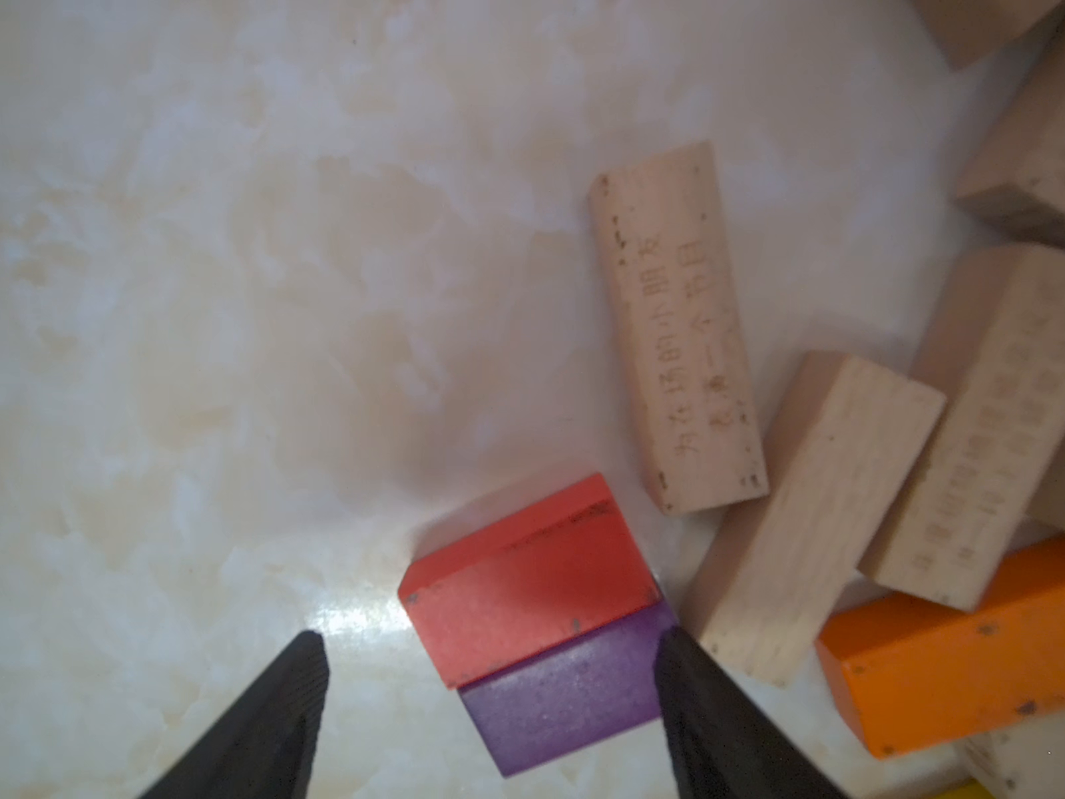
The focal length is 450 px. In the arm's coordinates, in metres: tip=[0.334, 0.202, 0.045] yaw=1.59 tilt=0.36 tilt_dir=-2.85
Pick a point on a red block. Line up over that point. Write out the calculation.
Red block: pixel (520, 574)
Going straight down, the gripper lands at: (493, 602)
Error right in the picture ≈ 0.007 m
Error up in the picture ≈ 0.007 m
Picture right, in the arm's axes = (cos(yaw), sin(yaw)) = (cos(1.59), sin(1.59)) = (-0.019, 1.000)
Picture up, in the arm's axes = (-sin(yaw), cos(yaw)) = (-1.000, -0.019)
Move = error right · picture right + error up · picture up = 0.007 · (-0.019, 1.000) + 0.007 · (-1.000, -0.019) = (-0.007, 0.007) m
New position = tip + move = (0.334, 0.202) + (-0.007, 0.007) = (0.327, 0.209) m
Length of the move = √((-0.007)² + 0.007²) = 0.010 m
Lined up to begin with (within 0.02 m)? 0.010 < 0.02, so yes
